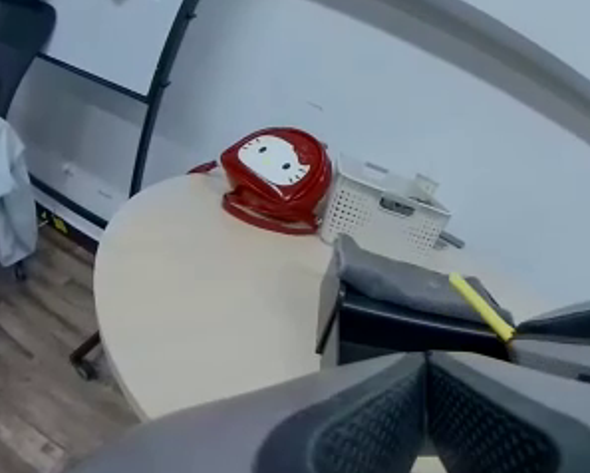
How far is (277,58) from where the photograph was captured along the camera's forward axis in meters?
0.976

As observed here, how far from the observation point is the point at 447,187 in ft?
3.143

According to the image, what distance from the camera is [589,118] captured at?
70.5cm

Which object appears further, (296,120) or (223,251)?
(296,120)

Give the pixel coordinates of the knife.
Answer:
(479,303)

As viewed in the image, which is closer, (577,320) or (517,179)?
(577,320)

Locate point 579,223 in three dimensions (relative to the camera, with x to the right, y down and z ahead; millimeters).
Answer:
(1127, -22, 846)

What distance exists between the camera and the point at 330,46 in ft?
2.997

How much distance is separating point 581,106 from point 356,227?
1045 millimetres

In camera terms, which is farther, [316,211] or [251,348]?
[316,211]

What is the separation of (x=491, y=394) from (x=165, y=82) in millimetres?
1006

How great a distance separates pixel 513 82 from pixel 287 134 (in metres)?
0.833

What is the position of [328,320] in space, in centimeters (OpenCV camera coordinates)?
(3.1, 8.7, 31.1)

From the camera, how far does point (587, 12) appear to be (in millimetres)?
497

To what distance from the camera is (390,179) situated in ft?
2.697

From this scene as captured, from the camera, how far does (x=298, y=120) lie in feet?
3.361

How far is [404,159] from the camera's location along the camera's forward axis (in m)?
0.970

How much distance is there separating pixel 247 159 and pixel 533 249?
110.2 cm
